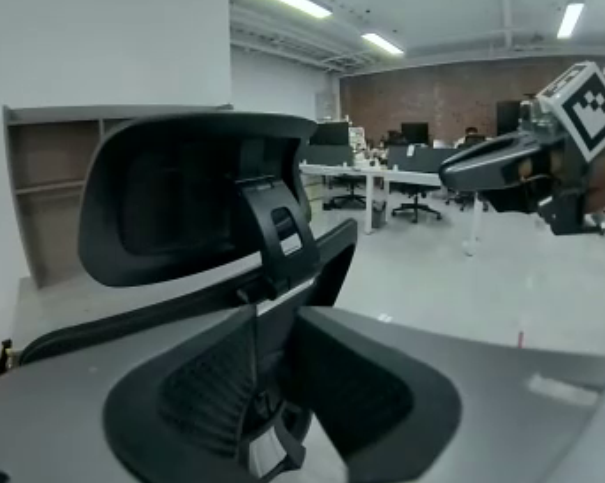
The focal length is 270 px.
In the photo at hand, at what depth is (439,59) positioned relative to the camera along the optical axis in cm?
406.4

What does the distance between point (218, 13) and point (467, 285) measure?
2.65m

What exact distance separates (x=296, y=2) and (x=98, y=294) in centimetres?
277.4

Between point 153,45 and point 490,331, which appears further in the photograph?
point 490,331

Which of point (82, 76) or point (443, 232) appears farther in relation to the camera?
point (443, 232)

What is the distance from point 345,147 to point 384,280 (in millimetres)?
1634

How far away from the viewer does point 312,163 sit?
339.0 centimetres

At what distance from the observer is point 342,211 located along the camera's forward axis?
3935mm

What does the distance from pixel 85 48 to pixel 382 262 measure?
265.4 cm

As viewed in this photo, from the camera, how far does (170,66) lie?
92.0 centimetres

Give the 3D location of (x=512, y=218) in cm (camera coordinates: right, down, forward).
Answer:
(308.4, -19.6, 351.4)

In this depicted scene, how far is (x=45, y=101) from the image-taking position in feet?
1.98

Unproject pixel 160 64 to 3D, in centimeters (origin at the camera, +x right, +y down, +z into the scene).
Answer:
(-61.2, -75.0, 88.2)

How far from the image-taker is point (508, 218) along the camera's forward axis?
139.66 inches

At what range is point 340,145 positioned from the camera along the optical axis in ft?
10.12

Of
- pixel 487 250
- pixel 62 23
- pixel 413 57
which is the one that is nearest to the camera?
pixel 62 23

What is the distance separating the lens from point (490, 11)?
2516 millimetres

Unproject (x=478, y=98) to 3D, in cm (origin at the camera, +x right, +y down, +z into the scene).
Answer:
(329.4, -239.9, 401.7)

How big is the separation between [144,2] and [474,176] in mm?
1339

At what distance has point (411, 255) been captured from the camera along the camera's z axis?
2.68 metres

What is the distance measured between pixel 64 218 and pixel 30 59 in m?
0.62

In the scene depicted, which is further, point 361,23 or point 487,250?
point 361,23

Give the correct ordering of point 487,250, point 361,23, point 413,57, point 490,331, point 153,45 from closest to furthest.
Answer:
point 153,45, point 490,331, point 487,250, point 361,23, point 413,57
